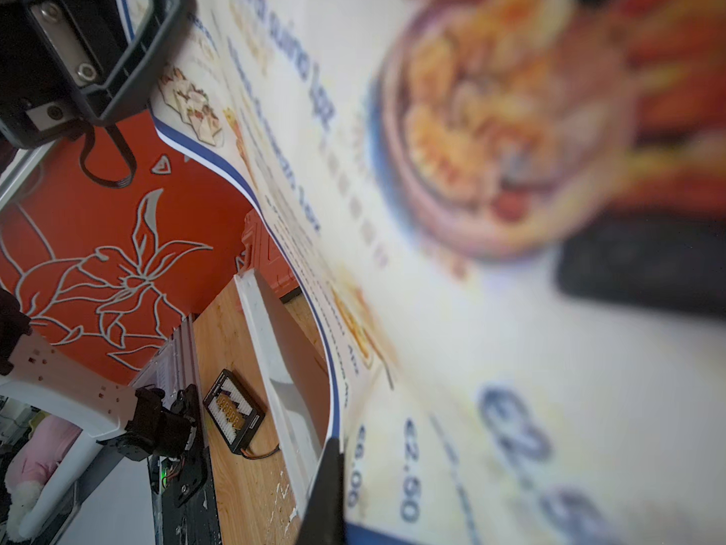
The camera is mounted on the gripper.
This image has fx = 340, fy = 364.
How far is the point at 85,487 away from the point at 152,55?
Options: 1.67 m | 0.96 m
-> 0.96 m
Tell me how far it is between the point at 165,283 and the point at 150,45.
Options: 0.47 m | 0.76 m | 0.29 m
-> 0.76 m
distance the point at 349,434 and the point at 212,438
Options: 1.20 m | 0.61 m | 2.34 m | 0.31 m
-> 0.61 m
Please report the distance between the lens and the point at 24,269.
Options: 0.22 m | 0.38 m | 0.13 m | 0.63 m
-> 0.63 m
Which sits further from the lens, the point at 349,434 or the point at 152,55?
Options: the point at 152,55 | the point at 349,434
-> the point at 152,55
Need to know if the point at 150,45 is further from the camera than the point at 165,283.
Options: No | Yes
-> No
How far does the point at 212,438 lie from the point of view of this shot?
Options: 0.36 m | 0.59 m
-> 0.59 m
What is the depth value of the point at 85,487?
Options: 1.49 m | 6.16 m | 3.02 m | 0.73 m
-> 0.73 m
